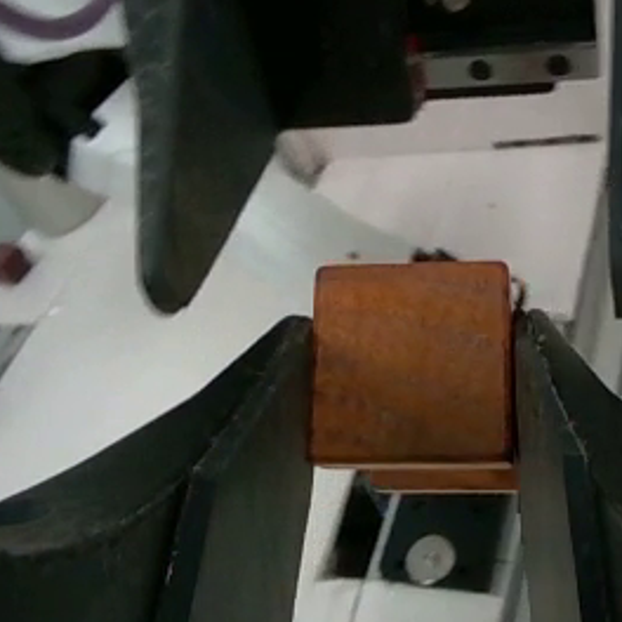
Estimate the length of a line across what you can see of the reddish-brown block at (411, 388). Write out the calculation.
Actual span ≈ 3.0 cm
Edge pixels: (411, 265), (411, 467)
Span in pixels = 467 − 265 = 202 px
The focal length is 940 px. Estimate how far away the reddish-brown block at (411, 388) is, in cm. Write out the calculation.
Depth = focal length × actual span / span in pixels = 940 × 3.0 / 202 = 14.0 cm
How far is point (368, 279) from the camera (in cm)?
14.3
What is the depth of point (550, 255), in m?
0.709
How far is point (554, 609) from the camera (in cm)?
8.3
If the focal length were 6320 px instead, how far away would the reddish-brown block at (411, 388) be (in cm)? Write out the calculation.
Depth = focal length × actual span / span in pixels = 6320 × 3.0 / 202 = 93.9 cm
